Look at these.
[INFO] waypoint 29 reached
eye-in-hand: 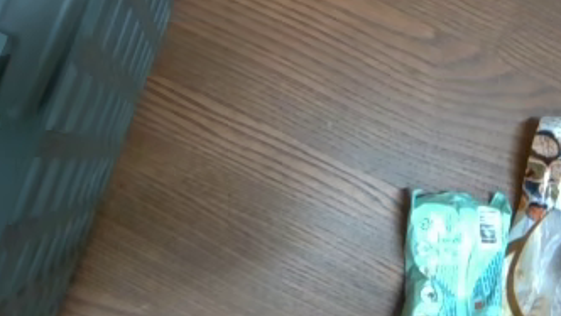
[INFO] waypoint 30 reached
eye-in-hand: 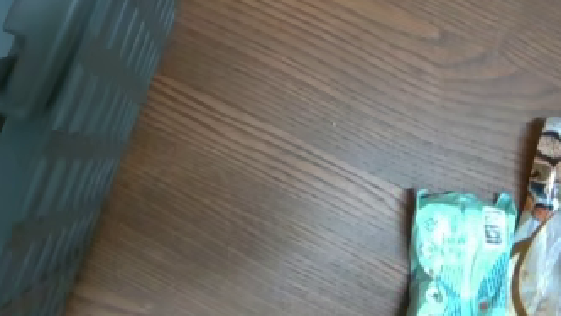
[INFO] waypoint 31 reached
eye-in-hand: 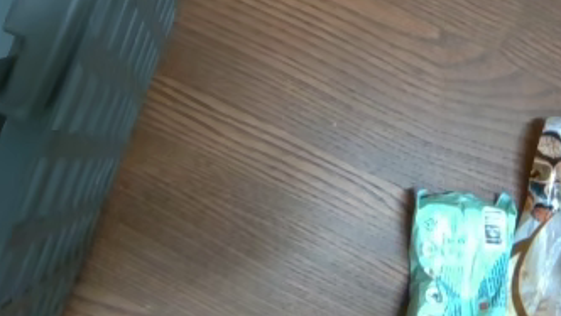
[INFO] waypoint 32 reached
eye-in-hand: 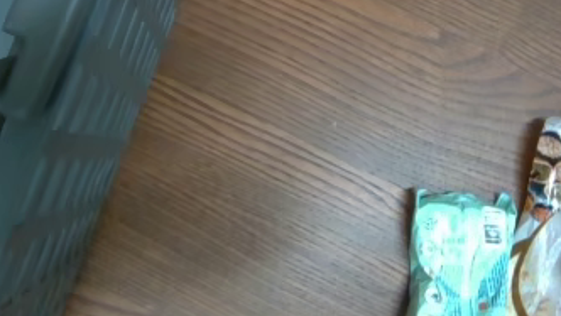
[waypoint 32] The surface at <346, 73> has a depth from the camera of 41.3 cm.
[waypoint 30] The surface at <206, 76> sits 40.9 cm from the camera.
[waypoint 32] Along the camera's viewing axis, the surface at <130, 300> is 40.3 cm out.
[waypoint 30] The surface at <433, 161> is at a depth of 41.3 cm.
